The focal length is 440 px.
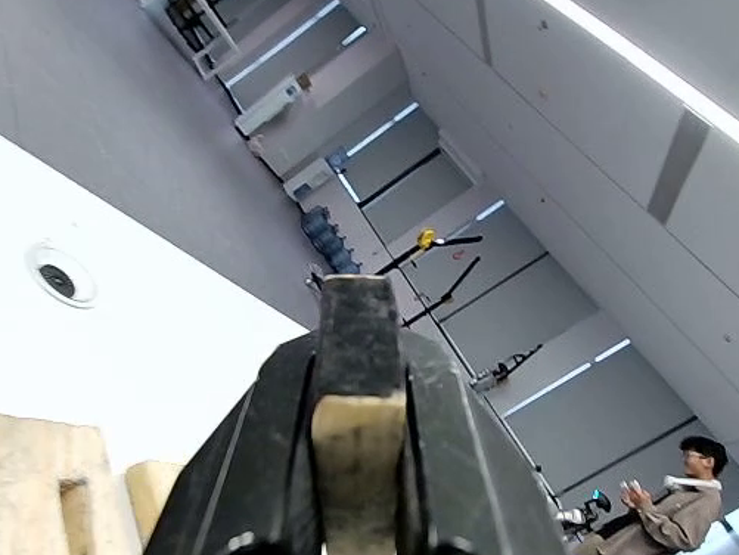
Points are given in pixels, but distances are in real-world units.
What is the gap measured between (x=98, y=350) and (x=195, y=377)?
0.100 m

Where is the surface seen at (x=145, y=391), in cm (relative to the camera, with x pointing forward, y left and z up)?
(33.6, 17.1, -8.8)

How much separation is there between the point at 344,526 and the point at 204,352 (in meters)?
0.415

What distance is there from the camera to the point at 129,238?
455 millimetres

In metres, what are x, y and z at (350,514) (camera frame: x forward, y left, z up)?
(0.068, 0.003, -0.037)

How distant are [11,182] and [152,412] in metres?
0.208

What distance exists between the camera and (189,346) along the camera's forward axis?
431 millimetres

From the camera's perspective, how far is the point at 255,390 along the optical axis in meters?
0.069

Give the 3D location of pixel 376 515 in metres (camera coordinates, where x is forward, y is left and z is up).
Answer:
(0.068, -0.001, -0.038)

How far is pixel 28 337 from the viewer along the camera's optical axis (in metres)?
0.274

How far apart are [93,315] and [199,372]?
112 millimetres

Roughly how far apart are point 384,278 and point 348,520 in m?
0.043

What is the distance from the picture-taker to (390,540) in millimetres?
70

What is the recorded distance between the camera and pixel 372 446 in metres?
0.062

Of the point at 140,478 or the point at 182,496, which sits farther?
the point at 140,478

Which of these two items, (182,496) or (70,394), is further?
(70,394)

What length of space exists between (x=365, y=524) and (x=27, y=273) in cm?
33.5

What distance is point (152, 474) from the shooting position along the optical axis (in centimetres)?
26.1

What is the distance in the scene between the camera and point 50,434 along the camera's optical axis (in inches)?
8.45

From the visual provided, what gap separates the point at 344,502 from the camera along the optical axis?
66mm
